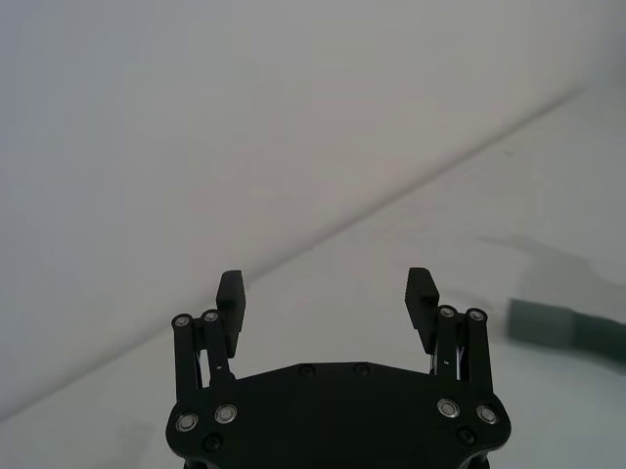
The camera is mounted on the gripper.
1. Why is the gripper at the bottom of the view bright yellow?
The gripper is not bright yellow; it is black.
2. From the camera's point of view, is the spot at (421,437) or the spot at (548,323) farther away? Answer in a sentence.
Comparing how far the spot at (548,323) and the spot at (421,437) are from the camera, the farther is the spot at (548,323).
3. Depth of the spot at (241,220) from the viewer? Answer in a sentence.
The spot at (241,220) appears at a camera distance of 44.1 centimeters.
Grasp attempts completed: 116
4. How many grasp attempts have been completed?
A total of 116 grasp attempts have been completed.
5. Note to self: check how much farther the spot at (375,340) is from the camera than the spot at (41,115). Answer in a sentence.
Seen from the camera, the spot at (375,340) lies further off than the spot at (41,115) by about 6.5 centimeters.
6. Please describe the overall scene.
A two-fingered gripper extends into view from the bottom, with its jaws apart in front of a plain, pale surface. A faint line runs diagonally across the pale background. A blurred, dark grey-green object enters from the right edge, with a soft shadow nearby.
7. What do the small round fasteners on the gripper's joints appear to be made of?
Silver-coloured metal
